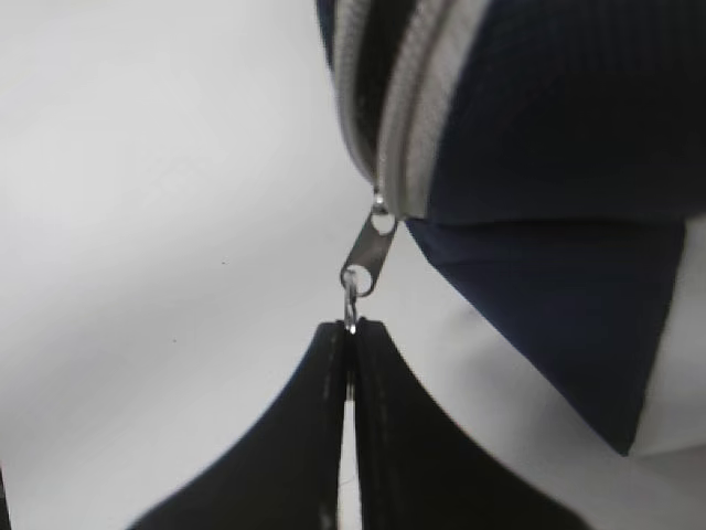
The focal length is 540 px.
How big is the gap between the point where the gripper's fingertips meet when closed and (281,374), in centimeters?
10.2

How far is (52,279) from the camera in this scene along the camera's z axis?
0.27m

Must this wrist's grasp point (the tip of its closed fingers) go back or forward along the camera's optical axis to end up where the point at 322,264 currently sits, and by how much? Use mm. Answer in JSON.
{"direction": "forward", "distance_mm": 112}

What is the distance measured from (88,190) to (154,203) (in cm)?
4.5

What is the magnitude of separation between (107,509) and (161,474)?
25 millimetres

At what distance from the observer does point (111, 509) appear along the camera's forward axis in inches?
8.32

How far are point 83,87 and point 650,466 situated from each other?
1.123 ft

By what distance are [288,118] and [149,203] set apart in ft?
0.27

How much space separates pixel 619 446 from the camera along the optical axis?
17.3cm

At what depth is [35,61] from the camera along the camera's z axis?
35.3 centimetres

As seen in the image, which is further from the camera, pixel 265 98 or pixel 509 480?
pixel 265 98

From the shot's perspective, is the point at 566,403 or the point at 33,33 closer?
the point at 566,403

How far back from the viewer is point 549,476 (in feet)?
0.58

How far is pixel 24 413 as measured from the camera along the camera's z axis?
0.24 metres

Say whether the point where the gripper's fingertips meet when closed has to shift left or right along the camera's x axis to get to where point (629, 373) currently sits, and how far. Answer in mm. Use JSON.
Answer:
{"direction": "right", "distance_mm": 90}

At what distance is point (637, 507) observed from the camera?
6.54 inches

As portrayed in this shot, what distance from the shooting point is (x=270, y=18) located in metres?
0.31

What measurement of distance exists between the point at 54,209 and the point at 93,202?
24 mm

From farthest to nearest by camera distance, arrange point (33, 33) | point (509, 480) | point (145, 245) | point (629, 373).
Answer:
1. point (33, 33)
2. point (145, 245)
3. point (629, 373)
4. point (509, 480)

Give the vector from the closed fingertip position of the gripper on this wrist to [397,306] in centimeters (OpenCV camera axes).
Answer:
(1.8, -0.1, 9.4)

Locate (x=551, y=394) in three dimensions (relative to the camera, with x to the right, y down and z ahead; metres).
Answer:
(0.067, 0.051, 0.186)

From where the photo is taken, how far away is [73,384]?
9.48 inches

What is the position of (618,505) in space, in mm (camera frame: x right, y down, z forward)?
(81, 80, 168)

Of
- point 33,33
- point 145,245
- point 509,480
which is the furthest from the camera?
point 33,33

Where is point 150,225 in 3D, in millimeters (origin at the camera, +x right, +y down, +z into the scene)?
(-101, -9, 268)

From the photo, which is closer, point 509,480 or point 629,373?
point 509,480
